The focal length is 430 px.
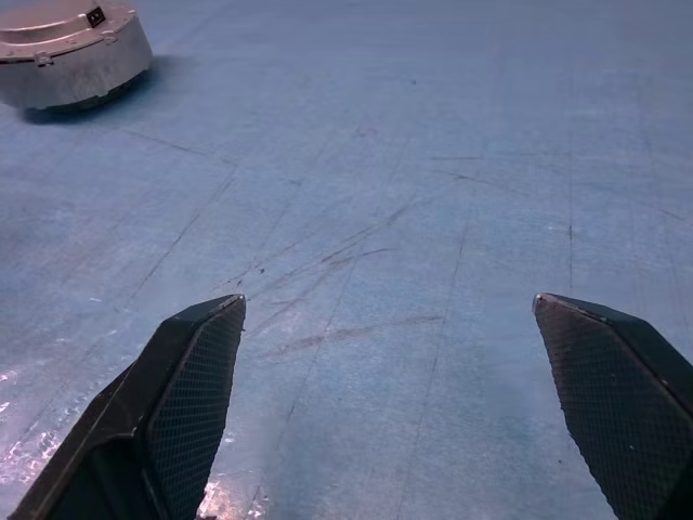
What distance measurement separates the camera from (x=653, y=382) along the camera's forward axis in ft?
0.21

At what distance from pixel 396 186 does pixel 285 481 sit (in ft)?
0.41

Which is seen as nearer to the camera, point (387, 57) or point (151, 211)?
point (151, 211)

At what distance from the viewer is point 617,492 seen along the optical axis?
2.83 inches

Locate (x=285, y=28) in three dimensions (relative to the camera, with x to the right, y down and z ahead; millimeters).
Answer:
(-40, -175, 321)

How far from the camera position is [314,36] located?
0.30m

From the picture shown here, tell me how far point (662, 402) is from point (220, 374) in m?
0.07

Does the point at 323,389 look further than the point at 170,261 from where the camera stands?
No

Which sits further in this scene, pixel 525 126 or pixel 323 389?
pixel 525 126

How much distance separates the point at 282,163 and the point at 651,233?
157 mm

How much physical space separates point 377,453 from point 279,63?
9.82 inches

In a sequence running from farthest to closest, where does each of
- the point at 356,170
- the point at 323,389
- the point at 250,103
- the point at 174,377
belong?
the point at 250,103 → the point at 356,170 → the point at 323,389 → the point at 174,377

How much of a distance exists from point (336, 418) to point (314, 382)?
1.3cm

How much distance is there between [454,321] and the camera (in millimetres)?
141

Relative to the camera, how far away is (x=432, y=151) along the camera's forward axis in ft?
0.67

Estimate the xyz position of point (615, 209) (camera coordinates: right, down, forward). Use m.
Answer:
(0.109, -0.020, 0.167)

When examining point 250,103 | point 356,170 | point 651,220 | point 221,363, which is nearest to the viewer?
point 221,363

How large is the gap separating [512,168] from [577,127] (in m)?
0.05

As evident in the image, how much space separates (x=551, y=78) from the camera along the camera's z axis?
0.24m

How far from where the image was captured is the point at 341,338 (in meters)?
0.14

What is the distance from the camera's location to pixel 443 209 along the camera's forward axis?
17.6cm

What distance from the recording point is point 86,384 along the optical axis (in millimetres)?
138

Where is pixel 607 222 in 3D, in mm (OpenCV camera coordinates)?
(104, -15, 163)
